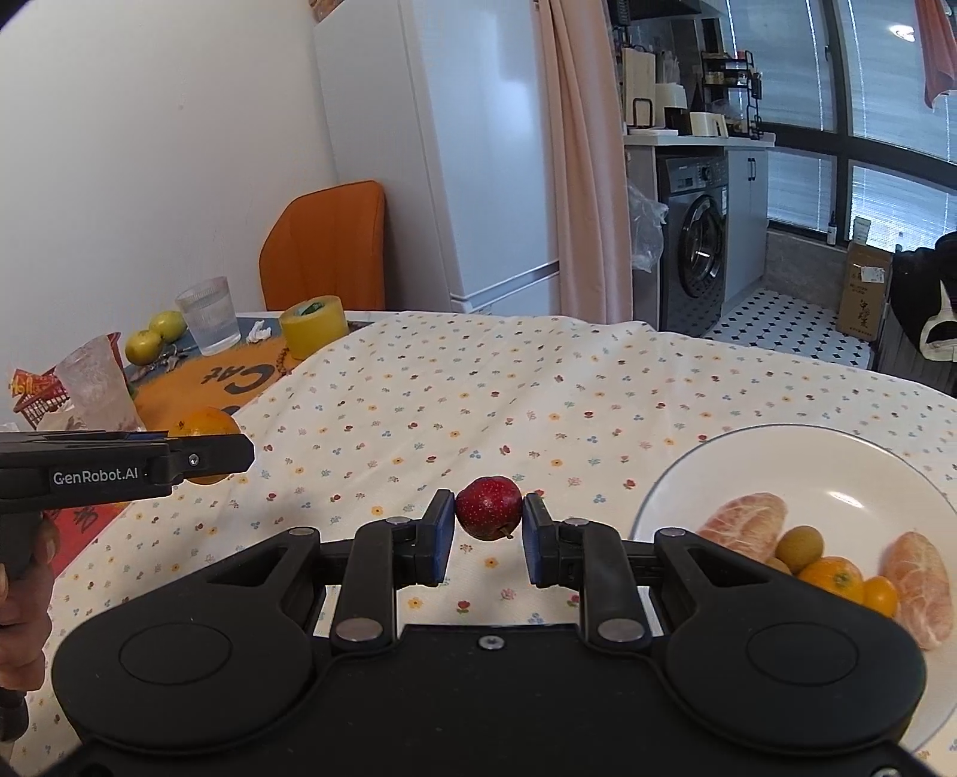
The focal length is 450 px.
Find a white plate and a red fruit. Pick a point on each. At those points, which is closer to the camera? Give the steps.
White plate: at (838, 484), depth ~ 20.4 cm
Red fruit: at (490, 502), depth ~ 13.2 cm
Comparison: 13.2 < 20.4
Answer: red fruit
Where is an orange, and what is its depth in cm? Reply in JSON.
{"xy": [832, 573], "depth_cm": 14.5}
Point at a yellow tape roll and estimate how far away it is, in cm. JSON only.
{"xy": [310, 324], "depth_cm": 47.8}
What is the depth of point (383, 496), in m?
0.286
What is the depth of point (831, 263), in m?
1.863
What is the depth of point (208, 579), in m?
0.065
